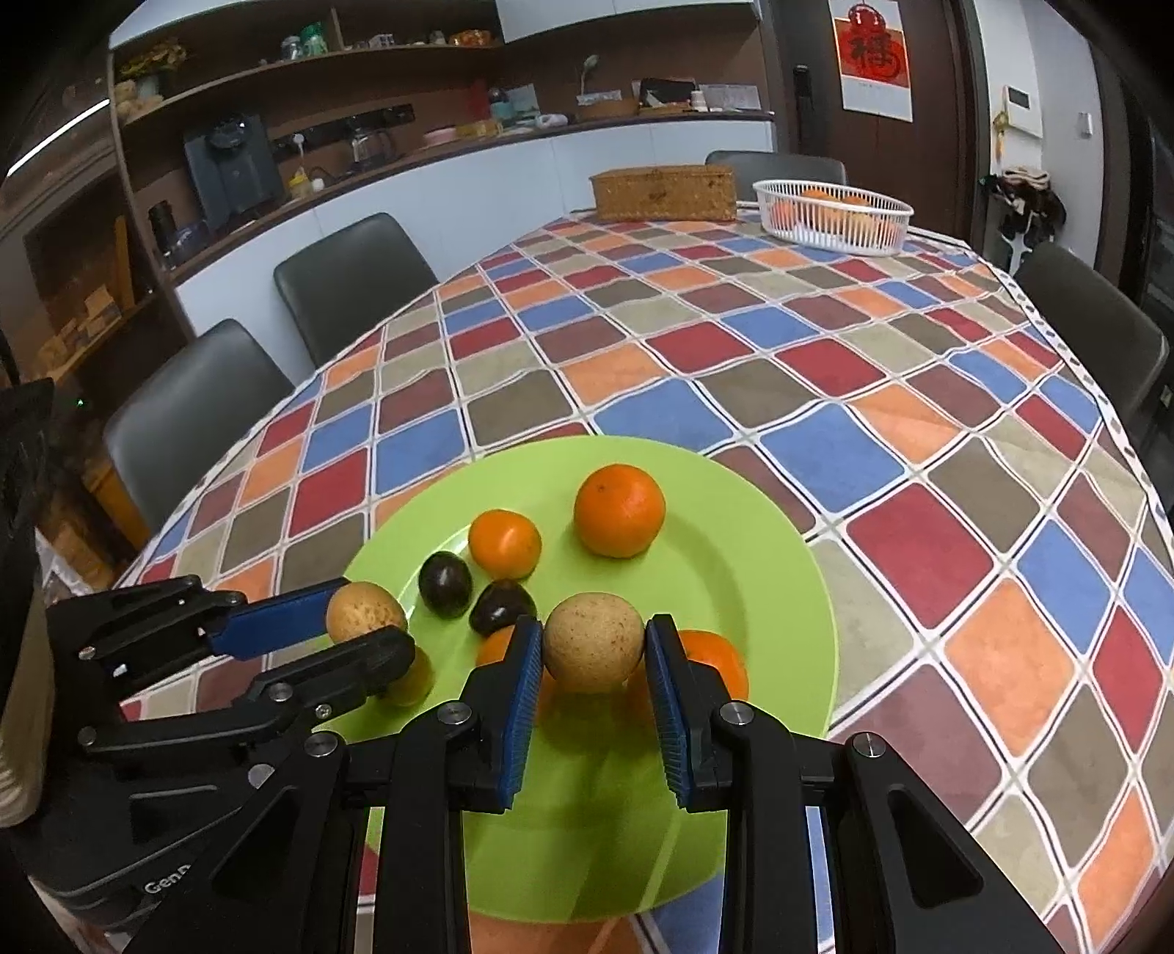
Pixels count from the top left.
> Does the orange fruit @ (617, 501) measure wider than 2 inches?
no
> which way does the white basket @ (821, 223) need to move to get to the green plate @ (596, 839)? left or right?
left
> Which side is the white basket @ (821, 223) on compared to the orange fruit @ (617, 501) in the image, right or left?
right
